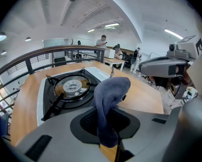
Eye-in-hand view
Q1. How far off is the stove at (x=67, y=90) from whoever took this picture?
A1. 0.148 m

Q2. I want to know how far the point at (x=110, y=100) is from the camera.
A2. 0.093 m

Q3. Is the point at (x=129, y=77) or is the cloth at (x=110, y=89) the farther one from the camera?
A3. The point at (x=129, y=77)

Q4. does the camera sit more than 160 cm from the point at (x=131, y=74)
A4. Yes

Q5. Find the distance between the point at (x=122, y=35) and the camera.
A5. 3.300 m

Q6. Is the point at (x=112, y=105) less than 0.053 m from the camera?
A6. No

